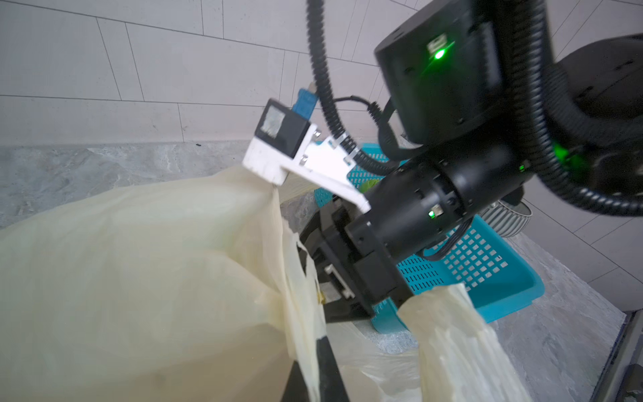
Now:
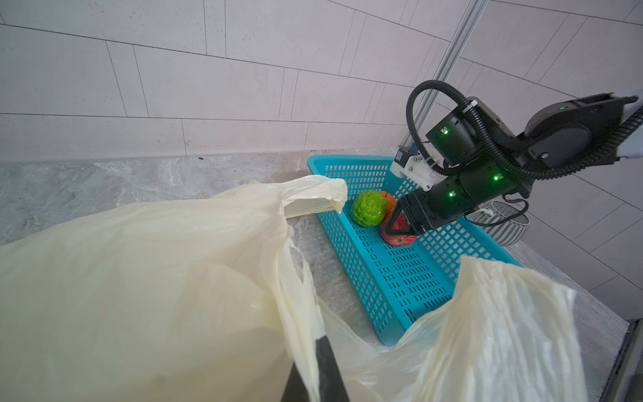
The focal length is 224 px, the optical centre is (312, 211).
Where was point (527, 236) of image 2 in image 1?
[529, 227]
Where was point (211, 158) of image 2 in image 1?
[209, 145]
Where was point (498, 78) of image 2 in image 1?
hidden
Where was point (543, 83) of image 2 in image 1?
hidden
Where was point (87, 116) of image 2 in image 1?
[79, 98]
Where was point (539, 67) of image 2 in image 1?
hidden
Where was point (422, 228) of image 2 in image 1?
moved
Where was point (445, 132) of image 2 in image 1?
moved
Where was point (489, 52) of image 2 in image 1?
hidden
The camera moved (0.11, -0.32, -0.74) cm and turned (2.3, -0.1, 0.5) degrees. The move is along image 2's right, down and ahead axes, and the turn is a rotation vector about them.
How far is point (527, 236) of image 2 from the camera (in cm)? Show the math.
Same point in image 1: (529, 227)
Lens distortion: small
Without the rotation = (529, 227) rotated by (-2.3, 0.1, -0.5) degrees = (531, 234)
Shift in x = 531 - 527 = 4 px, too small to triangulate
Estimated depth ≈ 65.8 cm
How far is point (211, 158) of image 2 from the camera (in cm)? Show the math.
Same point in image 1: (209, 145)
Lens distortion: small
Without the rotation = (209, 145) rotated by (-2.3, 0.1, -0.5) degrees = (210, 156)
Shift in y = 156 - 158 = -2 px, too small to triangulate
Estimated depth ≈ 55.1 cm
